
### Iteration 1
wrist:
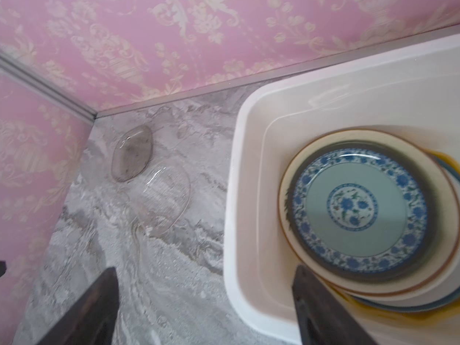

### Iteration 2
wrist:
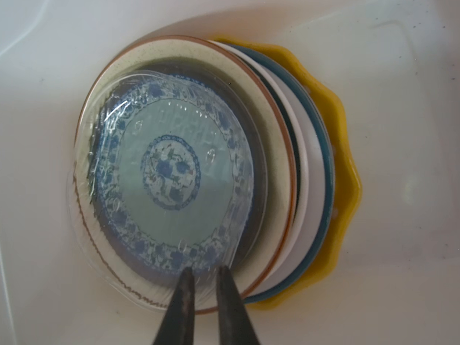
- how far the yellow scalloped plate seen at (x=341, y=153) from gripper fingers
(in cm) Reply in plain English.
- roughly 11.1 cm
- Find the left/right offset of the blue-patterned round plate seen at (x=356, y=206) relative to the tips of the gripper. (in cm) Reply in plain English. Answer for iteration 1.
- Best guess: 18.8 cm right.

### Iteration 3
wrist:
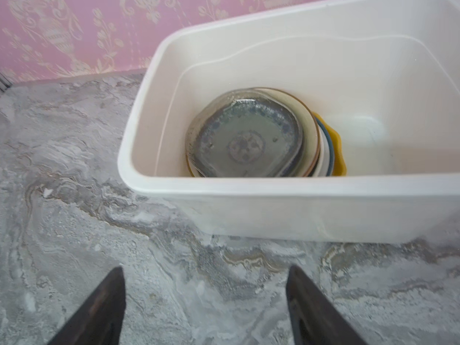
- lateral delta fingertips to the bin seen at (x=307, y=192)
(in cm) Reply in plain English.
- Maybe 7.3 cm right.
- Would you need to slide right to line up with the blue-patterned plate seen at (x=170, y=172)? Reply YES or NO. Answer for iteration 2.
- NO
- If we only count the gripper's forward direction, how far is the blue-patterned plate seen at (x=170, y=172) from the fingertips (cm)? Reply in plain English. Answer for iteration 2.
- 9.9 cm more.
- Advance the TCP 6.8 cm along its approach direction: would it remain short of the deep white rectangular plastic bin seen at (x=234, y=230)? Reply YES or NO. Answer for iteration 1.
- YES
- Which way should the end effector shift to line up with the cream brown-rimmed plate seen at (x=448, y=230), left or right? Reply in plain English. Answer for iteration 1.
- Right for the cream brown-rimmed plate seen at (x=448, y=230).
